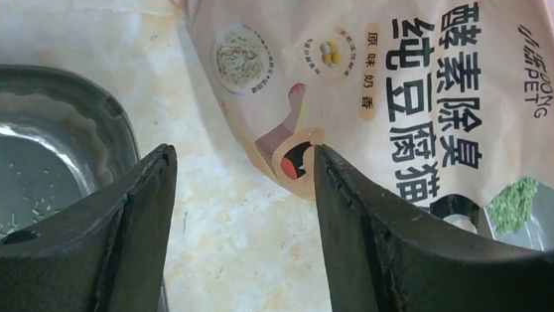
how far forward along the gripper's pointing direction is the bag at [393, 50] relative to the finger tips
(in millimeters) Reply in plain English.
89 millimetres.
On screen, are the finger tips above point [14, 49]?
No.
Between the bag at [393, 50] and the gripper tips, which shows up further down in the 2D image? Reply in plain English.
In the 2D image, the gripper tips appear further down.
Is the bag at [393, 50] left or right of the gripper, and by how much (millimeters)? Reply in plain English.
It's 80 millimetres right.
